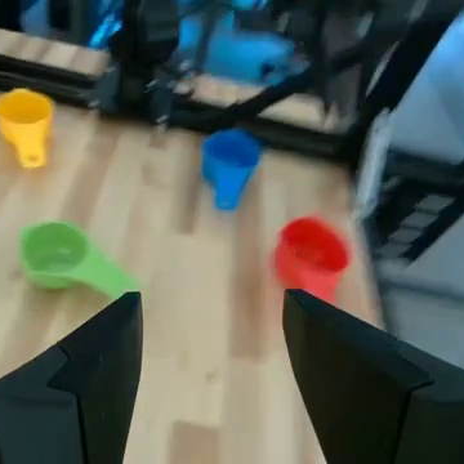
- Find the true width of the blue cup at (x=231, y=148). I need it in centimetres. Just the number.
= 7.1
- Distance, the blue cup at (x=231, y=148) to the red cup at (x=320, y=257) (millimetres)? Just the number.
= 201
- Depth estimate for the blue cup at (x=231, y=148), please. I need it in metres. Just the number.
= 0.602
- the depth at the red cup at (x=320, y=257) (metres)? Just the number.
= 0.514
